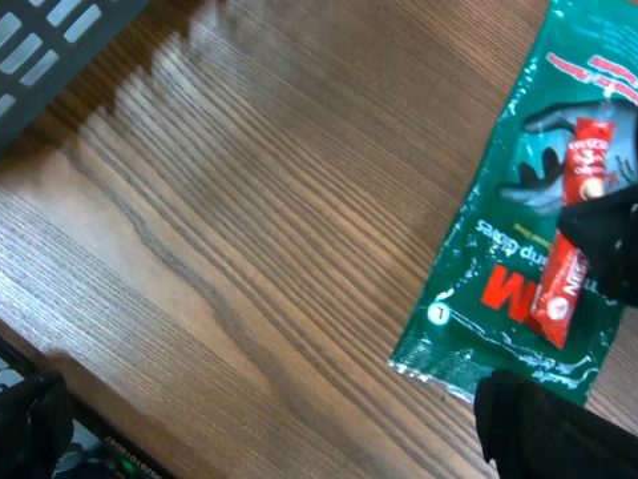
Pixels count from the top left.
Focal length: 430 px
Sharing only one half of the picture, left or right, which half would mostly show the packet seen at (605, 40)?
right
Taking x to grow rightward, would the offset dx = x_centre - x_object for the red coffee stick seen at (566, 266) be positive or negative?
negative
